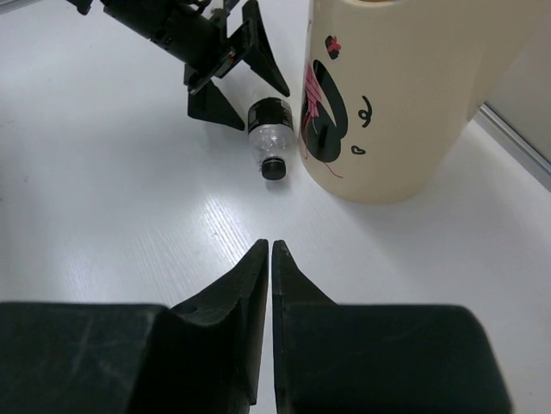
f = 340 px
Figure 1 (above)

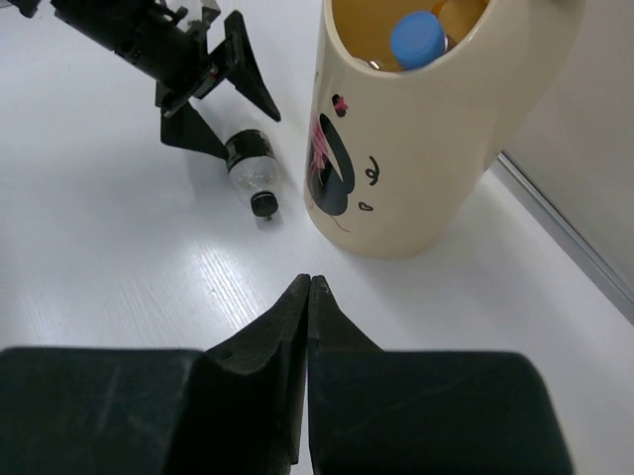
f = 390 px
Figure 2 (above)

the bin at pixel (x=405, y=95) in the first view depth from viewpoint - 28.0cm
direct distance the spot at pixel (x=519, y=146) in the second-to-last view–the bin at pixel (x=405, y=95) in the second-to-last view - 32.4cm
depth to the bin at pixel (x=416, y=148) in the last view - 30.5cm
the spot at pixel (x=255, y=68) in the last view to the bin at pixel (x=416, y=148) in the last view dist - 20.0cm
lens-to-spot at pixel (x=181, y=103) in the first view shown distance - 53.3cm
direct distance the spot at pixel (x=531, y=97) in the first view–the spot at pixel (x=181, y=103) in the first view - 51.3cm
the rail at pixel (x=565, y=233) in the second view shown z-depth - 53.0cm
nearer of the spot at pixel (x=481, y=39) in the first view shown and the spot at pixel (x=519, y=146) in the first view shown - the spot at pixel (x=481, y=39) in the first view shown
